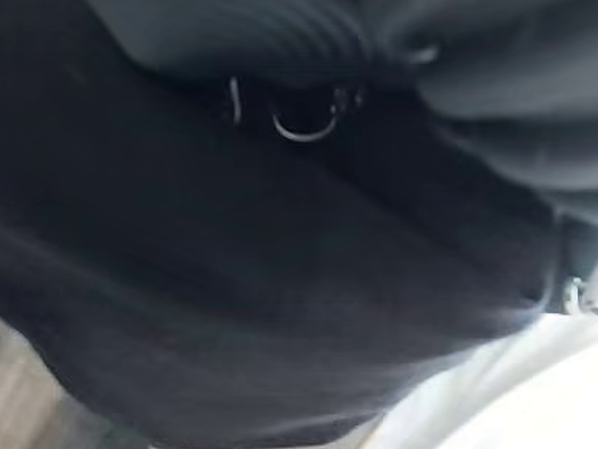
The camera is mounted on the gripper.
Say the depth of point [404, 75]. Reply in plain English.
Looks like 6.8 centimetres.

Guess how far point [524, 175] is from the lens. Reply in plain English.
Point [524, 175] sits about 5.6 centimetres away.

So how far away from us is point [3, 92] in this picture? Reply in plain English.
Close to 7.8 centimetres.

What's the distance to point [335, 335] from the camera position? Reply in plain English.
I'd say 6.8 centimetres.

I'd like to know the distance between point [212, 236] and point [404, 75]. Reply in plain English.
My estimate is 3.6 centimetres.

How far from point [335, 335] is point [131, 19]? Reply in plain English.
Estimated: 5.1 centimetres.

